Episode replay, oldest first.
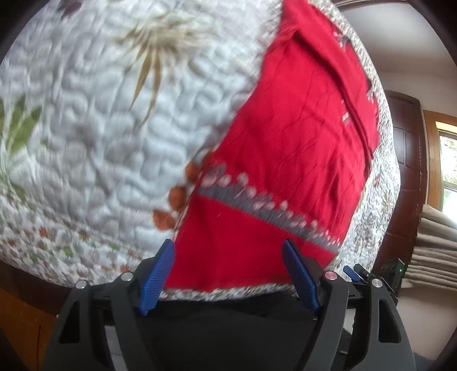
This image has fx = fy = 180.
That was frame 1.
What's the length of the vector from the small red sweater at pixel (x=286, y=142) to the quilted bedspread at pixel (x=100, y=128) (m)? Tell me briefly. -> Somewhere around 0.185 m.
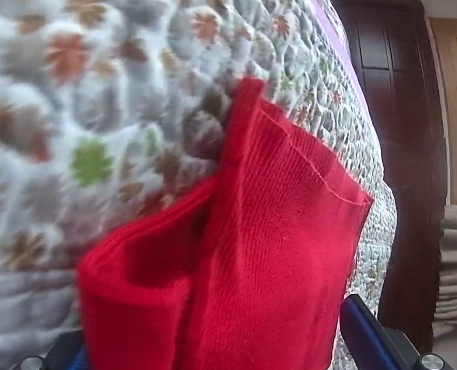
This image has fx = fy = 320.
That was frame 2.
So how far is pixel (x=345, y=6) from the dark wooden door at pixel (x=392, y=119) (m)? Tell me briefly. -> Best guess: 0.623 m.
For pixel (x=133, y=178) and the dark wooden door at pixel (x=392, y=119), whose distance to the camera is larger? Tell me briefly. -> The dark wooden door at pixel (x=392, y=119).
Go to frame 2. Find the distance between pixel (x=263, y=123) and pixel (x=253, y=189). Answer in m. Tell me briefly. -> Looks like 0.030 m.
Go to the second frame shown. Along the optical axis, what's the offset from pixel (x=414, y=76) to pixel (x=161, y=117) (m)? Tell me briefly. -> Depth difference is -1.140 m.
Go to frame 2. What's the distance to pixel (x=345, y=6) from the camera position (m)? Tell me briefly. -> 1.320 m, roughly.
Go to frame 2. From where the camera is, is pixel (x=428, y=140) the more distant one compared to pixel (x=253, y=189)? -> Yep.
